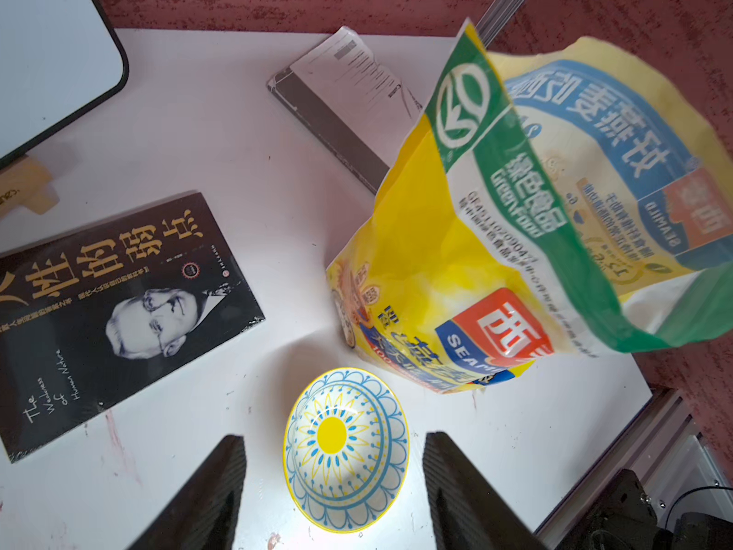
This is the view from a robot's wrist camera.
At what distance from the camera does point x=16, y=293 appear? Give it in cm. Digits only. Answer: 22.4
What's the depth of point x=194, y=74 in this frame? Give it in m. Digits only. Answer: 0.361
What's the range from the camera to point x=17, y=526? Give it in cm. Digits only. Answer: 20.1
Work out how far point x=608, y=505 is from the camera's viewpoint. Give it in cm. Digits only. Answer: 44.2
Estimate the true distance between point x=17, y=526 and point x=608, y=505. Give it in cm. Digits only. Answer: 62.7
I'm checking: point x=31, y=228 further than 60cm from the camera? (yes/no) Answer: No.
